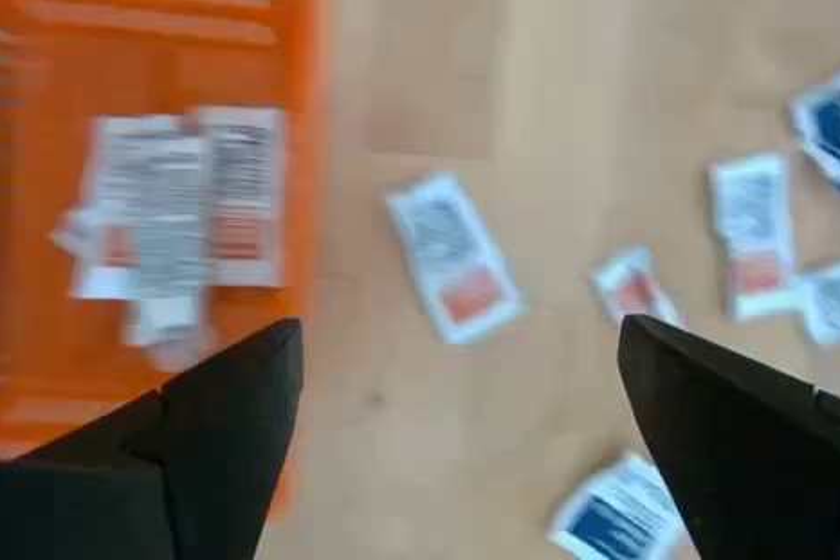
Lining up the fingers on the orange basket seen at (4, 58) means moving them 14.0 centimeters to the left and 4.5 centimeters up.
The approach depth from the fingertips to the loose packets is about 10.6 centimeters.
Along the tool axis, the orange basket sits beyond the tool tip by 10.0 centimeters.
